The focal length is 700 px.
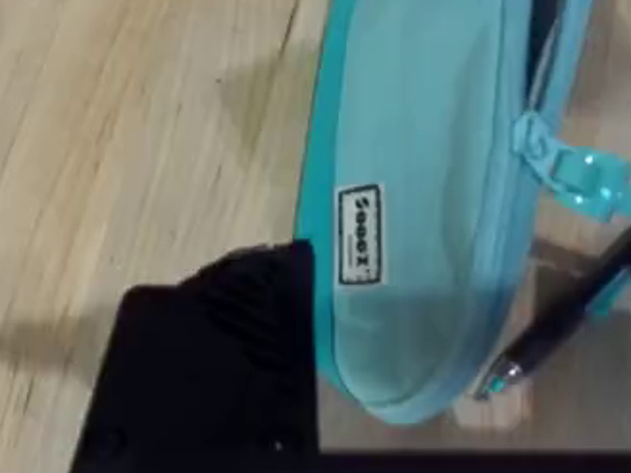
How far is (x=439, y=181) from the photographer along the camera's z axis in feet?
0.661

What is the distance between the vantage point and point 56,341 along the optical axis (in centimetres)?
25.8

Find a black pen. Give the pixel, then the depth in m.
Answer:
(612, 270), 0.272 m

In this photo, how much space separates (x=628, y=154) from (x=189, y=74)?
18.4 centimetres

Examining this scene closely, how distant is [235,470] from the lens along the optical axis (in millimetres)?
118

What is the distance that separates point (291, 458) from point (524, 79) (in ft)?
0.390

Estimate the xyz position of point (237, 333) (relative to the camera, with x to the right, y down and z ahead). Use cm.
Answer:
(-1.7, 2.1, 15.1)

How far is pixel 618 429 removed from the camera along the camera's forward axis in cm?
26.4

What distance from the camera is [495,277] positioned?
0.598 feet

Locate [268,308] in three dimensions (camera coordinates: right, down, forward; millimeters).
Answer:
(-11, 16, 158)

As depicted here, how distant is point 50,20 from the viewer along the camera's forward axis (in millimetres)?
285

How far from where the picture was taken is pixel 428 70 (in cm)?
21.2

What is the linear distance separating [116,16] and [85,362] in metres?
0.140

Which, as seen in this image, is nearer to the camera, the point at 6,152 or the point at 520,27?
the point at 520,27

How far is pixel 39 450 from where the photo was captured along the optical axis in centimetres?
25.0

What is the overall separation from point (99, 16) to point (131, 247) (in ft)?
0.325

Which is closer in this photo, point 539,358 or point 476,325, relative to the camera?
point 476,325

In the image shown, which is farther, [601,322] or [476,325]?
[601,322]
